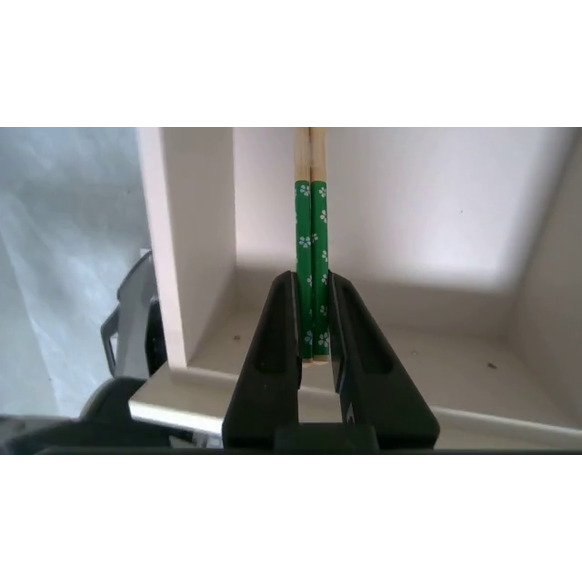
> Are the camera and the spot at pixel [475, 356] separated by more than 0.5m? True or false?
False
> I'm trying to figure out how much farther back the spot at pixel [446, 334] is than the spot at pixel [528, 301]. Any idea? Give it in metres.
0.051m
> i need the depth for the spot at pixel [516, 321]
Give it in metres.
0.310m
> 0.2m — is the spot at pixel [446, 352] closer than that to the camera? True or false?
False
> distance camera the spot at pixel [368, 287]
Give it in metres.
0.347m
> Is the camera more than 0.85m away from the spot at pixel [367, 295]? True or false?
False
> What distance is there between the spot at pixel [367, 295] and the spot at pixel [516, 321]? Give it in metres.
0.156m
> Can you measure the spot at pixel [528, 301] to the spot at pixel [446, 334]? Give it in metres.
0.086m
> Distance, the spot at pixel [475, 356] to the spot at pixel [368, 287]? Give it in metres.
0.130m
